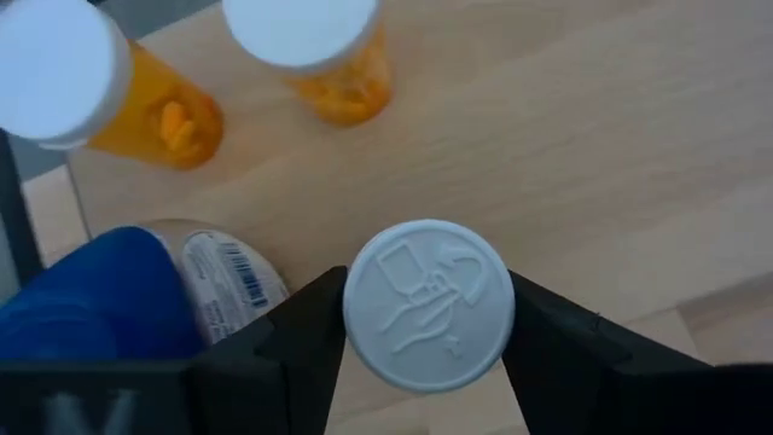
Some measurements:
<question>In millimetres, what is the displacement from the camera's optical center to the orange bottle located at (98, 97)? Use the axes x forward, y left, z up.</question>
<answer>(113, 85, 36)</answer>
